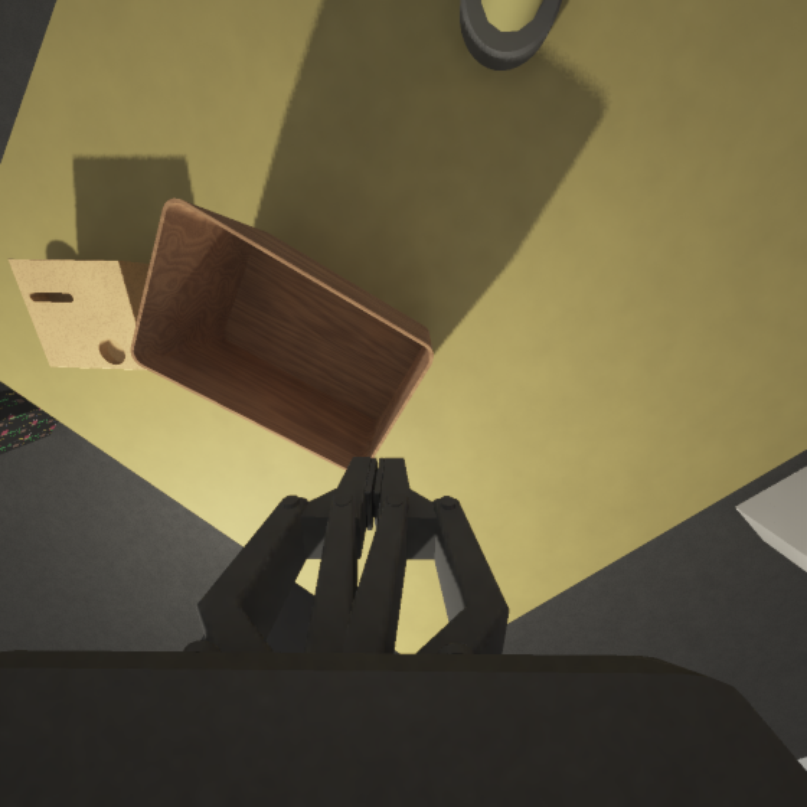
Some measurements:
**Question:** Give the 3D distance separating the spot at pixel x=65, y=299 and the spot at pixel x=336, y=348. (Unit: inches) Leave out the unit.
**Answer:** 12.3

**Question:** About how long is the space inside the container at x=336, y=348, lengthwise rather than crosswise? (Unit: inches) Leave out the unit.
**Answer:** 9.4

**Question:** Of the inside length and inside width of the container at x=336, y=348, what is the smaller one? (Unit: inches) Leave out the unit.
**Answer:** 5.8

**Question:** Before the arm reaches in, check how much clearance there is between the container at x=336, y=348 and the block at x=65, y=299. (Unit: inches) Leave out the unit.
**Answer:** 2.1

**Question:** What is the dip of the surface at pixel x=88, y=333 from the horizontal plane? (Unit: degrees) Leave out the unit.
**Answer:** 0

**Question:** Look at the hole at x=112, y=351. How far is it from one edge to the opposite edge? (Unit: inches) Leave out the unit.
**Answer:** 1.2

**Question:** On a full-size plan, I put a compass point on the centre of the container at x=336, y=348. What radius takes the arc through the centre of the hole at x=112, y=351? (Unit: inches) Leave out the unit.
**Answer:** 9.1

